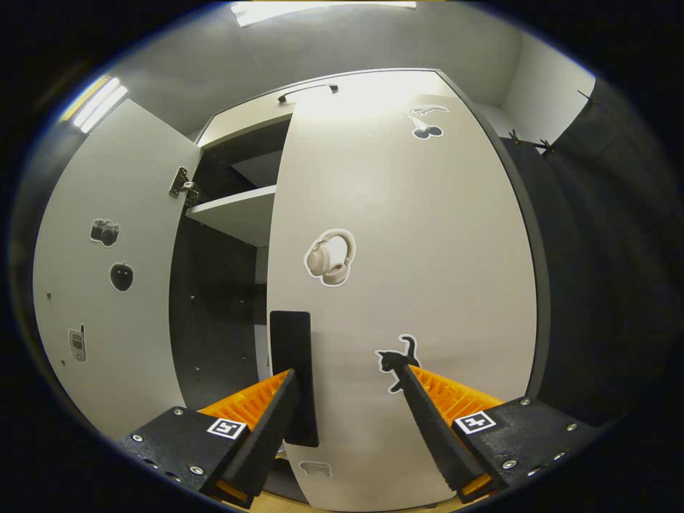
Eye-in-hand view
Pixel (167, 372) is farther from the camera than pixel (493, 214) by 0.067 meters.
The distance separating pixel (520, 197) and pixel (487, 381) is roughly 0.209 meters.
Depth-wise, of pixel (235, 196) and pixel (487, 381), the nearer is pixel (487, 381).
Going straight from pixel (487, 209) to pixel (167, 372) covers 0.514 meters.
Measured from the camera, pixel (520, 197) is 0.178 meters away.
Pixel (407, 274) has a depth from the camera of 0.187 meters.
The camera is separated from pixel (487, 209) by 0.184 meters.
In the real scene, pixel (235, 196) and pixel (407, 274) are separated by 0.284 meters, point to point.
